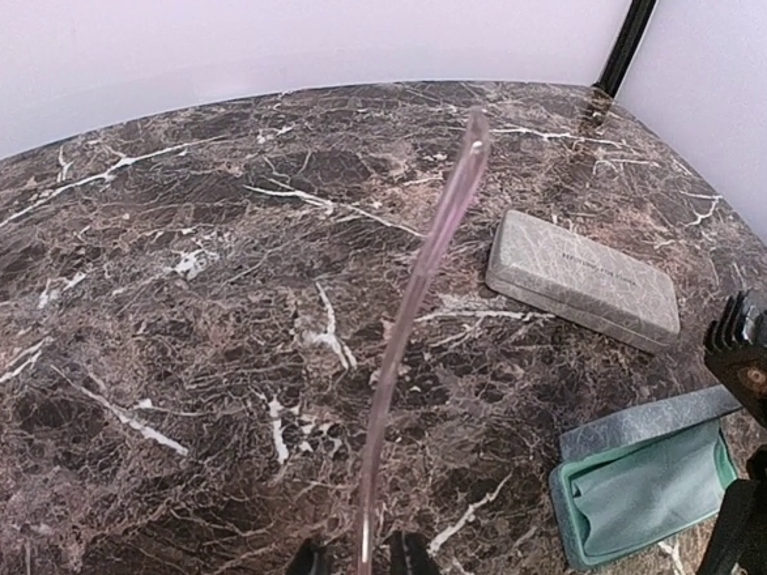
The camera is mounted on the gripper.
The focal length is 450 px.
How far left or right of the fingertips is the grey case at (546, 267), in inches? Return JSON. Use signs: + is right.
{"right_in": 5.3}
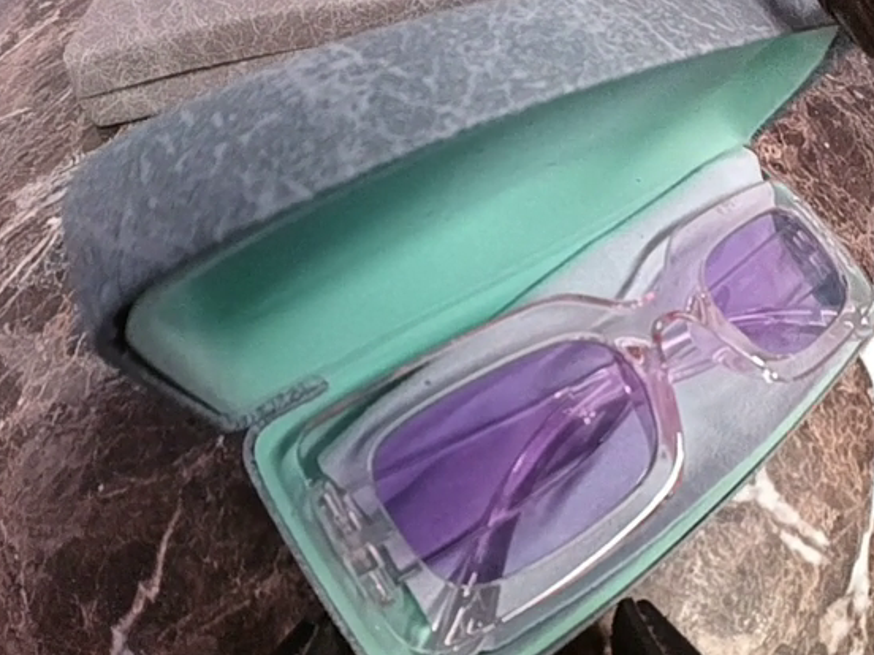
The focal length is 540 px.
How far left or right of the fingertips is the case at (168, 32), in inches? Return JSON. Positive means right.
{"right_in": -3.7}
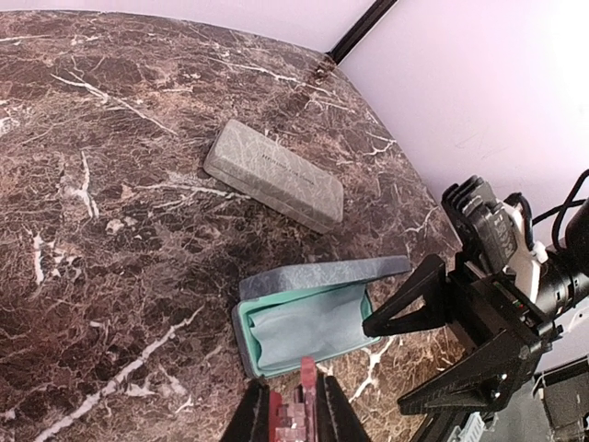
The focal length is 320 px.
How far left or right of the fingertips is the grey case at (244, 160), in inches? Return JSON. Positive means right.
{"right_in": -1.8}
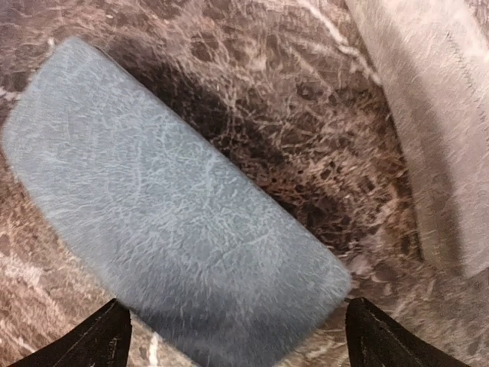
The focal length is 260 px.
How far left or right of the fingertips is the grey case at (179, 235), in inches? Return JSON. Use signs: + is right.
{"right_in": -0.8}
